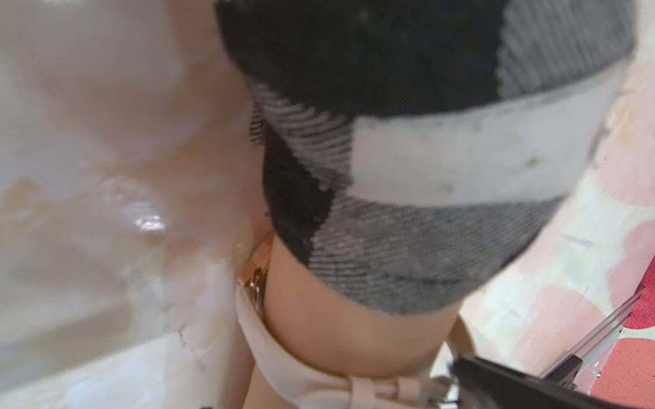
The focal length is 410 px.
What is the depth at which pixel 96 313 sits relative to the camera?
0.09 m

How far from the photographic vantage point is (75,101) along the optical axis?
68 mm

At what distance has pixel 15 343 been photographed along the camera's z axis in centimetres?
7.8

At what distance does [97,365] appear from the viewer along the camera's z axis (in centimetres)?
9.3

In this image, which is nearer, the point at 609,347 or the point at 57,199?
the point at 57,199

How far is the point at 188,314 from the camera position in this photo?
10.5 centimetres

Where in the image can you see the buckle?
(442, 397)

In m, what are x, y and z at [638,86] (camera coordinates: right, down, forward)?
(0.182, -0.066, 0.261)

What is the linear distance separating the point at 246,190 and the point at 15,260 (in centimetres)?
5.0

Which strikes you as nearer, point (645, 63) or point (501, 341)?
point (645, 63)

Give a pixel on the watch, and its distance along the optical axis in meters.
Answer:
(307, 383), 0.085 meters

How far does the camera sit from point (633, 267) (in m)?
0.51

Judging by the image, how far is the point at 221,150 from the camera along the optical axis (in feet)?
0.30

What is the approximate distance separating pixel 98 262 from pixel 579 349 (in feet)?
1.84

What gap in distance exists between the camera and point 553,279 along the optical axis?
0.32 meters

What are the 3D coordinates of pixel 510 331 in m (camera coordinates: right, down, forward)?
(0.127, 0.084, 0.306)

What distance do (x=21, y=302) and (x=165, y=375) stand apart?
4.5 cm

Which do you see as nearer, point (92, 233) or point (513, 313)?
point (92, 233)

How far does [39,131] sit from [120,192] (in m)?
0.02
